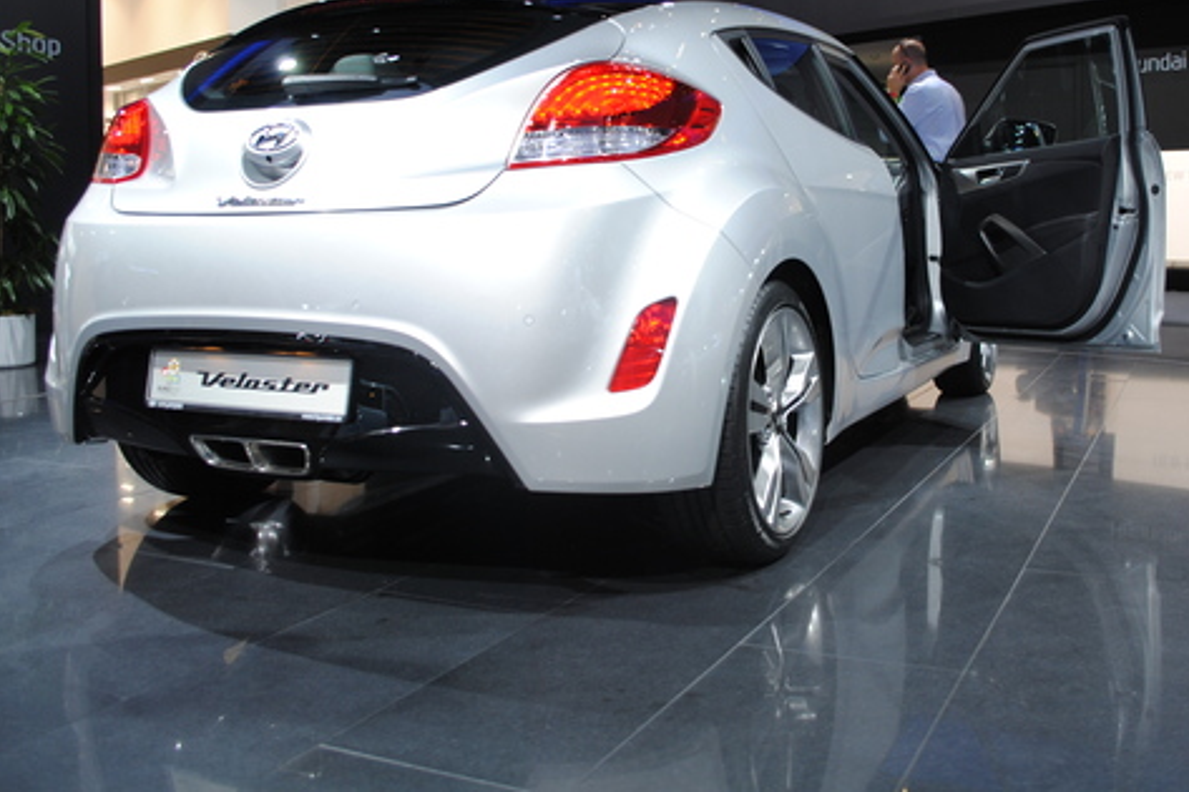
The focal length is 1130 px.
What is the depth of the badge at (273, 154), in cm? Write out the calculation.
Endpoints: (273, 122), (273, 186)
Real size ≈ 12.4 cm
Apparent size = 186 − 122 = 64 px
Depth = focal length × real size / apparent size = 1130 × 12.4 / 64 = 218.9 cm
